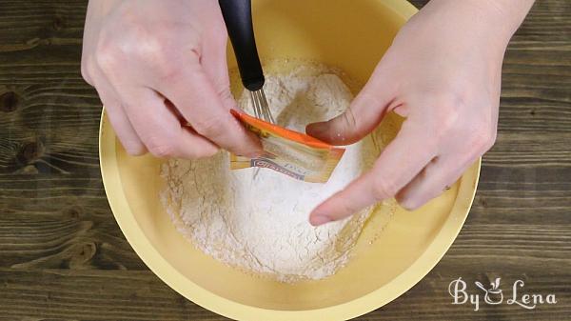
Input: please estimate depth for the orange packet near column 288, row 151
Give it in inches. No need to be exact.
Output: 21 in
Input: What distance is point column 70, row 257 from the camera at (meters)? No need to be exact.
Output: 0.62 m
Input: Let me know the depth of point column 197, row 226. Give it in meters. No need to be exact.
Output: 0.59 m
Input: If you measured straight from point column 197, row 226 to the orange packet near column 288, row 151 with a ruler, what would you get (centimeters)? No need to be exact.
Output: 10 cm
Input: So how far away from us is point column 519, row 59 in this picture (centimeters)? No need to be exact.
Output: 66 cm
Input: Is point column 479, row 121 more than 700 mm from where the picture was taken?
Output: No
